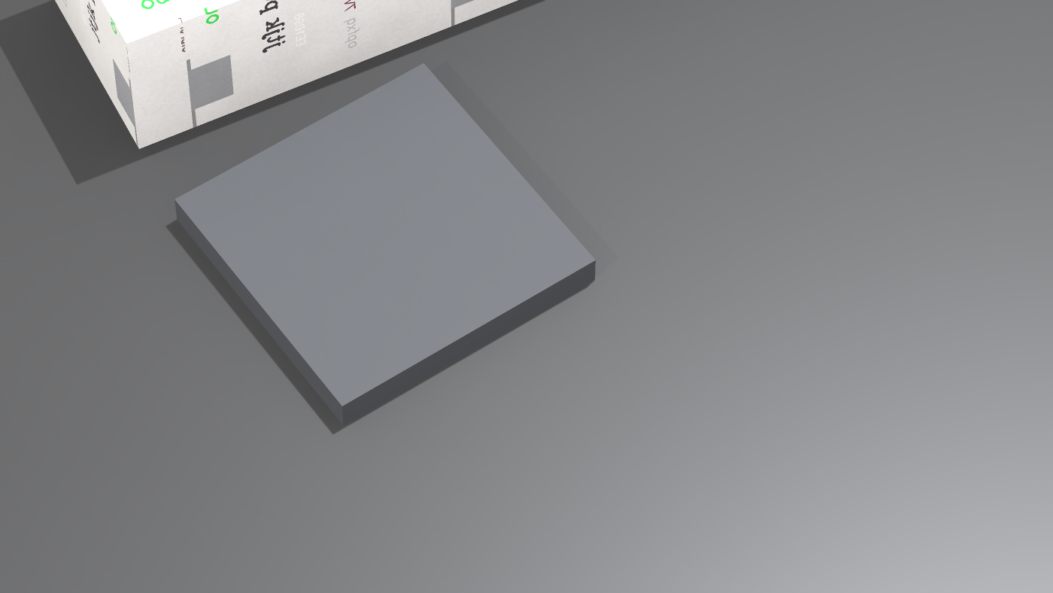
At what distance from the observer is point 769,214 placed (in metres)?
0.886

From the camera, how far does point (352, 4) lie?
0.891m

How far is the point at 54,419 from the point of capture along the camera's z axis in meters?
0.855

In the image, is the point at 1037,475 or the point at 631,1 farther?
the point at 631,1

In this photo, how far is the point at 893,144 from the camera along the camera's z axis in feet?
2.943

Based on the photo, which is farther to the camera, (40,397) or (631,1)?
(631,1)

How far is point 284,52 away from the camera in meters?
0.892

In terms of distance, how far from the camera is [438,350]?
33.71 inches

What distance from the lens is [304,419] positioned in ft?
2.805

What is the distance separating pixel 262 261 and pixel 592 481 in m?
0.087

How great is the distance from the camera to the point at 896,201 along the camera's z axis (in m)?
0.888

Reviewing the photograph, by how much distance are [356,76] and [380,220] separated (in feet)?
0.151

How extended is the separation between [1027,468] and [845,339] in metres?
0.049

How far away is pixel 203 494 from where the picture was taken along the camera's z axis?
844mm

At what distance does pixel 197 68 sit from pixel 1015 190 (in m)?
0.180

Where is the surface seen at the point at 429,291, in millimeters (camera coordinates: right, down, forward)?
(-21, -1, 865)

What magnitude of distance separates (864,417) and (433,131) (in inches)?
4.52

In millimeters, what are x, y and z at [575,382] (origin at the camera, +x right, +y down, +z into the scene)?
(10, 18, 861)

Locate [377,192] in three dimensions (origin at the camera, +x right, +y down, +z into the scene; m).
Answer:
(-0.032, -0.022, 0.880)

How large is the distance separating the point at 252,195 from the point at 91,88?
5.1 centimetres
